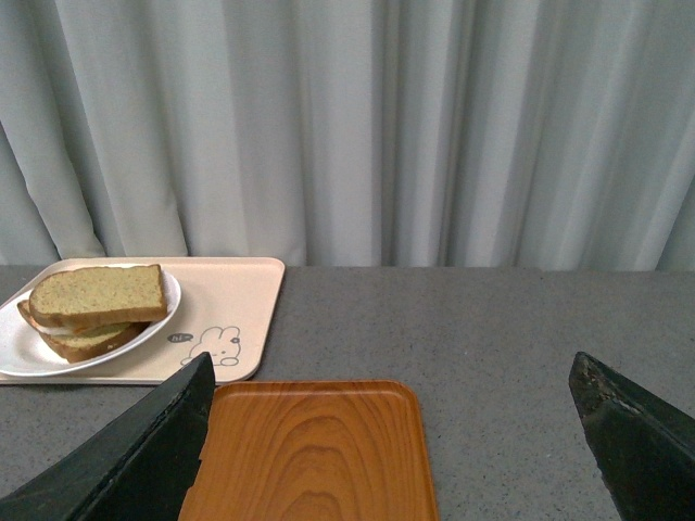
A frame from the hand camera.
<question>Using depth, how far is the spot at (177, 206) from the spot at (308, 484)? Answer in a sentence.</question>
<answer>It comes to 0.471 m.</answer>
<question>distance from camera to the spot at (176, 200)? Tell me briefly.</question>
<answer>Estimated at 0.666 m.</answer>
<question>I'd like the distance from the camera to the spot at (308, 484). Tell me briefly.</question>
<answer>About 0.375 m from the camera.</answer>
<question>What depth would a depth sensor at the camera report for the spot at (289, 202)? Answer in a sentence.</question>
<answer>It's about 0.656 m away.</answer>
<question>What distance separates the spot at (177, 206) from the camera? Tell me briefly.</question>
<answer>Somewhere near 0.672 m.</answer>
<question>i need the depth for the spot at (655, 55)
Tell me briefly.</question>
<answer>Estimated at 0.564 m.</answer>
